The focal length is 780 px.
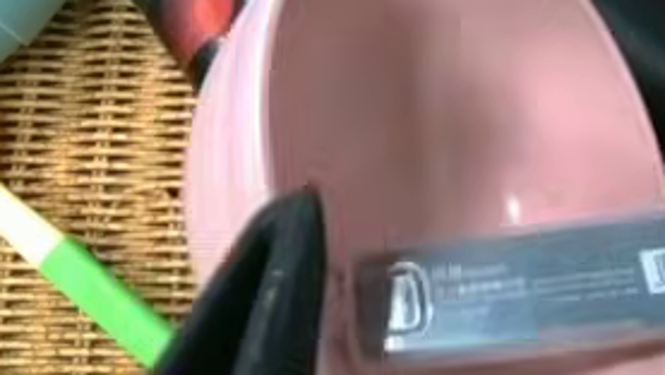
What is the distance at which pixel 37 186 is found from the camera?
279 mm

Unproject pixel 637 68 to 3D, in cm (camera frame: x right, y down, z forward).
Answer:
(9.5, -3.7, 23.4)

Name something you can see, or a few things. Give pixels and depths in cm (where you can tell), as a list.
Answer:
- pink round bowl (462, 114): 22.5 cm
- clear flat packet (531, 282)

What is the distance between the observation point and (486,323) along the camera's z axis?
0.155 m

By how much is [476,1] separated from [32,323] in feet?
0.571

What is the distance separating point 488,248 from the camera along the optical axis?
16.1cm

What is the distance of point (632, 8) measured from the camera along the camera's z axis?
236 mm

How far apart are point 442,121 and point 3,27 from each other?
145 mm

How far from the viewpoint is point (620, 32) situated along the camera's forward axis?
0.234 m

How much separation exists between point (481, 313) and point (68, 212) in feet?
0.551

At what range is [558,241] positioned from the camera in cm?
16.0

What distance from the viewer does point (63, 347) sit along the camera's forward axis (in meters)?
0.261

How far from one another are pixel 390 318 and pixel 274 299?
0.059 meters

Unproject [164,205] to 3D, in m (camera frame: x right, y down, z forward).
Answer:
(-0.055, 0.006, 0.272)

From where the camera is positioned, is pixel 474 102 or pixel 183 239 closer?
pixel 474 102

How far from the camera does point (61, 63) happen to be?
0.957ft
